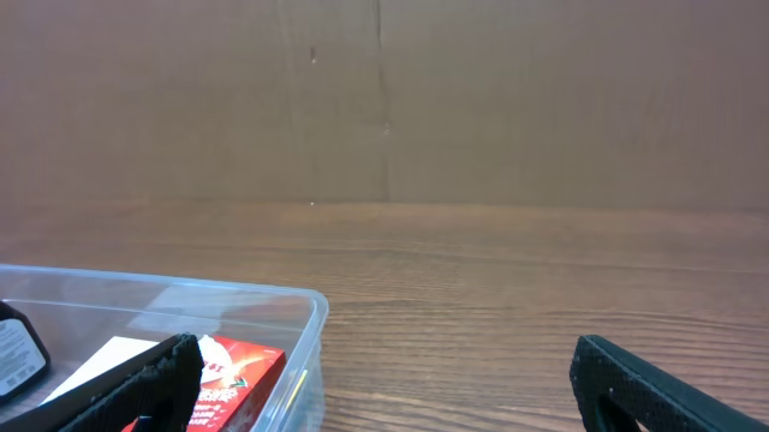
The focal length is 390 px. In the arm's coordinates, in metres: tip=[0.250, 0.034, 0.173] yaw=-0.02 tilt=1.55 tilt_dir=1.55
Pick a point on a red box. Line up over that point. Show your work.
Red box: at (228, 378)
Where the gripper would land: below the image
Error right in the image ≈ -0.102 m
Error up in the image ≈ 0.104 m
Image right, in the arm's axes = (cos(yaw), sin(yaw)) = (cos(-0.02), sin(-0.02)) = (1.000, -0.020)
Image up, in the arm's axes = (-sin(yaw), cos(yaw)) = (0.020, 1.000)
Move = error right × image right + error up × image up = -0.102 × (1.000, -0.020) + 0.104 × (0.020, 1.000) = (-0.100, 0.106) m
Goal = tip + move = (0.250, 0.034) + (-0.100, 0.106) = (0.150, 0.140) m
Distance to move = √((-0.100)² + 0.106²) = 0.146 m
Lined up to begin with (within 0.02 m)? 0.146 ≥ 0.02, so no
